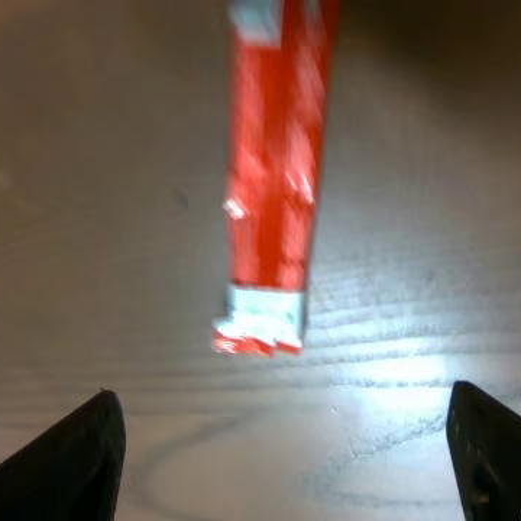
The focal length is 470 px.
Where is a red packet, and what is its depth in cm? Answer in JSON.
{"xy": [285, 28], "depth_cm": 13.6}
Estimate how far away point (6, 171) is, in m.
0.184
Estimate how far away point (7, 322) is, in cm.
21.3
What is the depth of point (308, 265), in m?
0.174
